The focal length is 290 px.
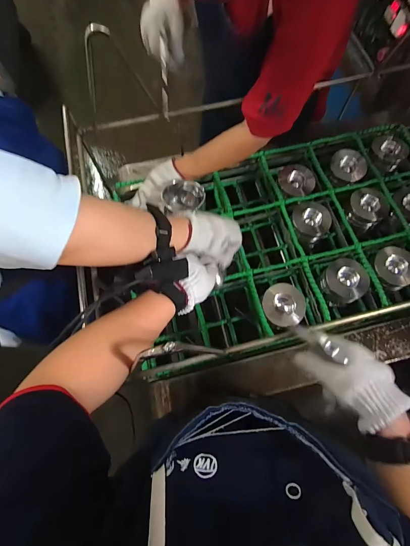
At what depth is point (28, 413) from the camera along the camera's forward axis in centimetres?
26.2

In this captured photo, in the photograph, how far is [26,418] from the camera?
0.261 metres

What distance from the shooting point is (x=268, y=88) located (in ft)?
1.791

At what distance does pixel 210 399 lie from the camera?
0.602 m

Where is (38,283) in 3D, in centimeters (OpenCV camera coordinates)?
(-30.3, 1.9, 52.3)

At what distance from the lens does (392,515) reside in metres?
0.216

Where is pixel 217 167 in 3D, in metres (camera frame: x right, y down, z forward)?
(0.028, -0.231, 0.626)

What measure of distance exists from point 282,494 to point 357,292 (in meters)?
0.528

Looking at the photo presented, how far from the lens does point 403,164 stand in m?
0.782

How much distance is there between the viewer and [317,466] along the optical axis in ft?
0.787

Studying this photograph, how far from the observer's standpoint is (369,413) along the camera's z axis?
329mm

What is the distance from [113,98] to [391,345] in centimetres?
177.1

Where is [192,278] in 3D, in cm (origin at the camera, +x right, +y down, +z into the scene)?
(-1.8, 0.9, 42.1)

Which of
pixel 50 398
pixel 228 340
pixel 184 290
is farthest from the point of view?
pixel 228 340

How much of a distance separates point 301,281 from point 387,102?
2.627 feet

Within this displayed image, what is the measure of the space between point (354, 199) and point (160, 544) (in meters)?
0.759

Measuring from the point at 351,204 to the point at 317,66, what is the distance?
0.324 meters

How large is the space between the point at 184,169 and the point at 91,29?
0.278 m

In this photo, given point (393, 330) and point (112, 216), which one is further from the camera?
point (393, 330)

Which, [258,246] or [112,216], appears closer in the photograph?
[112,216]

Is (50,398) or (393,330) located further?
(393,330)

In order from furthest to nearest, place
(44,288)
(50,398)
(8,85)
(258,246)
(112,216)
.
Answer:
1. (8,85)
2. (258,246)
3. (44,288)
4. (112,216)
5. (50,398)

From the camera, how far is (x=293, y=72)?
1.732 feet
